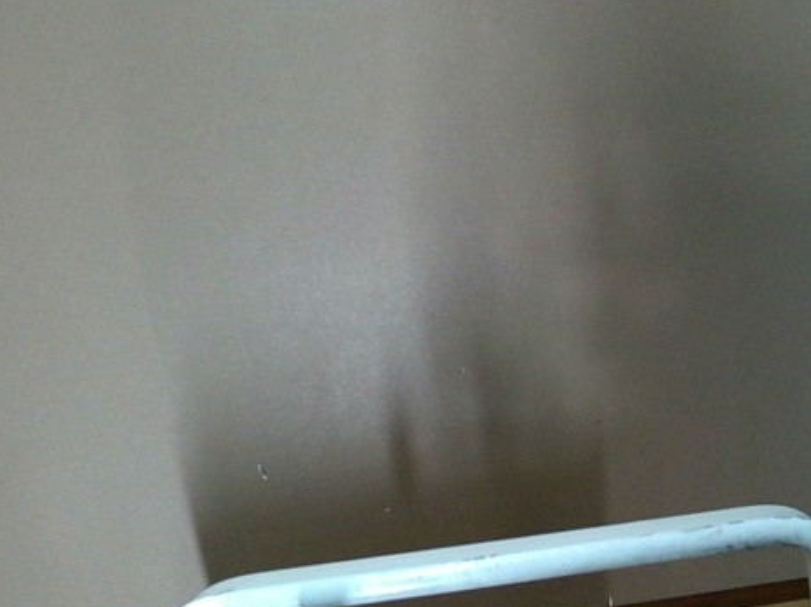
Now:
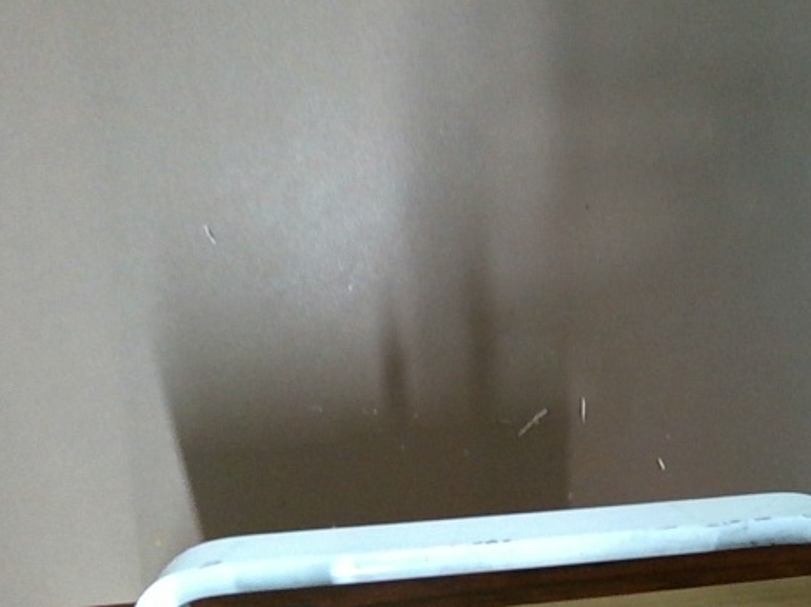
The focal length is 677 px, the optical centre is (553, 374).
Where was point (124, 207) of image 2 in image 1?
[192, 461]
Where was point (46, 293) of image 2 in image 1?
[121, 539]
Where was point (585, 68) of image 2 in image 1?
[589, 312]
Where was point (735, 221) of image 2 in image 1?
[740, 430]
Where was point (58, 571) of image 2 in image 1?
out of view
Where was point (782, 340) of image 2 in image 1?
hidden
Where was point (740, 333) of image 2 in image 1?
hidden
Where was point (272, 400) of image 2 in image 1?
out of view
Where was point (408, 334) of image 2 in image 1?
hidden
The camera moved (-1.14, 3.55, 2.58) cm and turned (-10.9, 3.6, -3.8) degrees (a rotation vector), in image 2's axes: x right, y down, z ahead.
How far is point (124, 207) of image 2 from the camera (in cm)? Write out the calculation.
Same point in image 1: (192, 461)
Lens distortion: small
With the camera's turn undone = (192, 461) rotated by (10.9, -3.6, 3.8) degrees = (136, 306)
Disparity in y = 306 - 207 = 99 px
Pixels from centre = 306 - 374 = -68 px
Depth = (focal length · move down - pixels from centre · move ahead) / disparity = (677 · 3.55 - (-68) · 2.58) / 99 = (2403.35 - (-175.44)) / 99 = 2578.79 / 99 = 26.0 cm
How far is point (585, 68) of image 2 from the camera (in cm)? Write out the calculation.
Same point in image 1: (589, 312)
Lens distortion: small
With the camera's turn undone = (589, 312) rotated by (10.9, -3.6, 3.8) degrees = (555, 180)
Disparity in y = 180 - 68 = 112 px
Pixels from centre = 180 - 374 = -194 px
Depth = (focal length · move down - pixels from centre · move ahead) / disparity = (677 · 3.55 - (-194) · 2.58) / 112 = (2403.35 - (-500.52)) / 112 = 2903.87 / 112 = 25.9 cm
